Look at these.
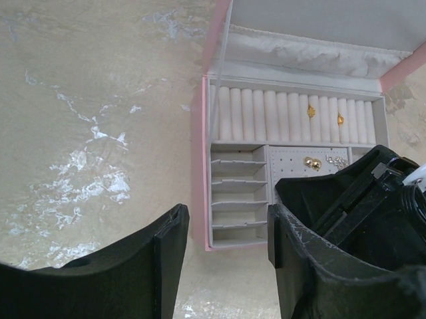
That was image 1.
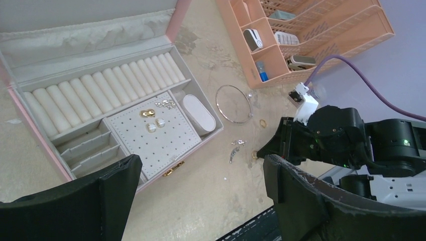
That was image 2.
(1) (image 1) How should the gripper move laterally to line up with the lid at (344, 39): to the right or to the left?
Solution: right
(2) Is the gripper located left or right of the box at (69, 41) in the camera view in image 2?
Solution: right
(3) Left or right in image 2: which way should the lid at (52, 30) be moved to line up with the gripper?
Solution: right
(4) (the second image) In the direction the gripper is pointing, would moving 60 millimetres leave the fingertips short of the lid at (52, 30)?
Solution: yes
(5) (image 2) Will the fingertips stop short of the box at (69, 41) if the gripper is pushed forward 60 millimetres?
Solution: yes
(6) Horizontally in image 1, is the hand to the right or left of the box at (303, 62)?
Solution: left
